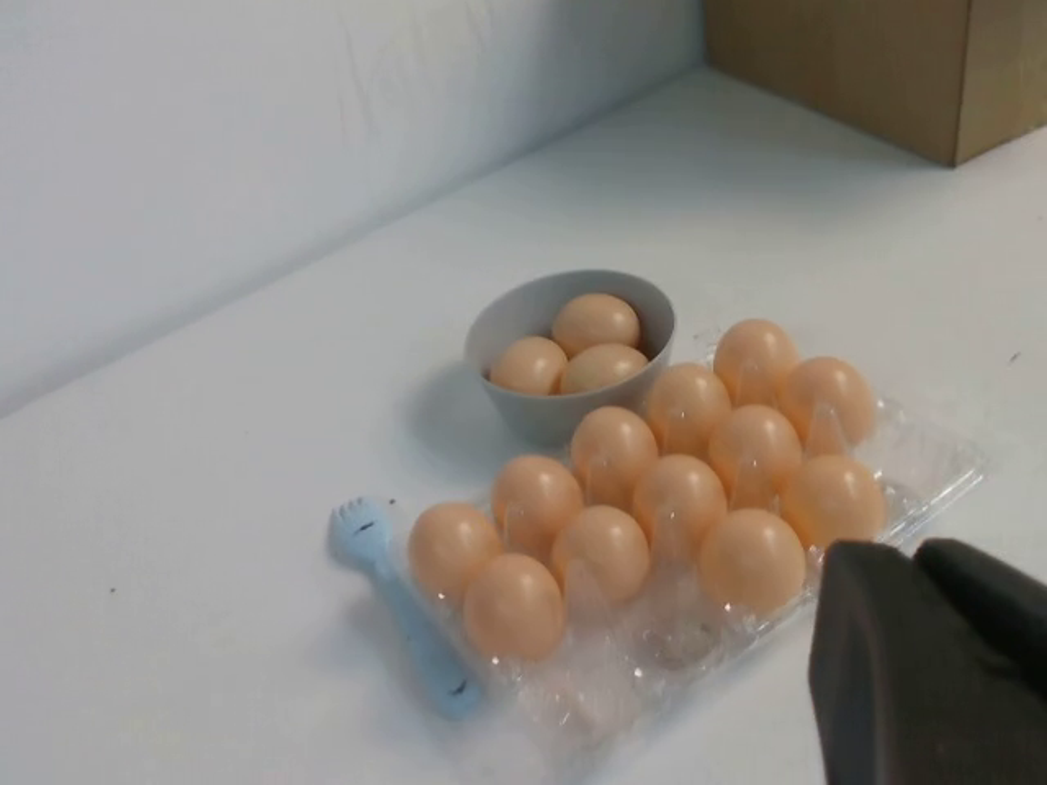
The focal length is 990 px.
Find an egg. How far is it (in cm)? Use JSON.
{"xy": [594, 319], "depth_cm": 57.0}
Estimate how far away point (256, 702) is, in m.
0.476
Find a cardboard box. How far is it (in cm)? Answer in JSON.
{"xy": [943, 77], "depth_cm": 66.9}
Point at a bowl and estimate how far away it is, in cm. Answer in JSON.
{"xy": [547, 421], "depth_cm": 54.0}
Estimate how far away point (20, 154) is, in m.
0.648
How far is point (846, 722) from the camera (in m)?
0.104
